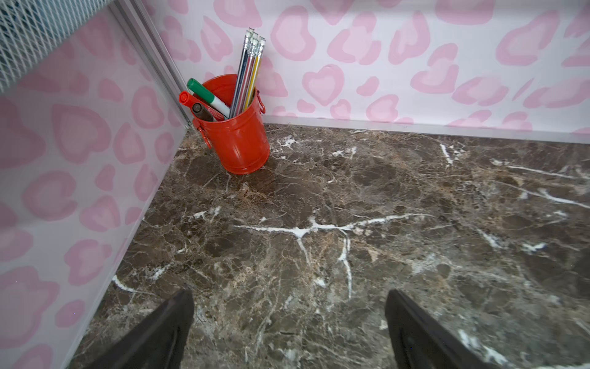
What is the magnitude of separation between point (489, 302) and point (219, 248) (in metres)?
0.344

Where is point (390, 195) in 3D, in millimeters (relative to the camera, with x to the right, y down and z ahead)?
(156, 17, 316)

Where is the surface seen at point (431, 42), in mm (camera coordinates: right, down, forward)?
(203, -188, 293)

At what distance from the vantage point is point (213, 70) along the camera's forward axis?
0.386m

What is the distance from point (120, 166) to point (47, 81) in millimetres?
131

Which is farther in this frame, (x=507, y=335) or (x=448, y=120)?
(x=448, y=120)

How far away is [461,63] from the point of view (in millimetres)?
306

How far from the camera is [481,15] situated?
26.0 centimetres

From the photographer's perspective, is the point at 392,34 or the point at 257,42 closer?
the point at 257,42

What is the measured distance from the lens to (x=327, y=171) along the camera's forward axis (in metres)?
0.348

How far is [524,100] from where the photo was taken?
1.089 feet

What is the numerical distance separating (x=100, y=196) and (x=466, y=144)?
0.596 metres

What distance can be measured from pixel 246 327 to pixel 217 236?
120 millimetres

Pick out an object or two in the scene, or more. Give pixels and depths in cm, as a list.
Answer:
- red pencil cup [237,137]: 29.2 cm

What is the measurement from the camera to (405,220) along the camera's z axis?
29.6 cm

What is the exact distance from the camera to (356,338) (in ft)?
0.775

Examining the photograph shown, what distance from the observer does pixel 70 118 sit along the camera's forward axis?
0.272 meters

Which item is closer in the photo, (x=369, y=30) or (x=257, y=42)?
(x=257, y=42)
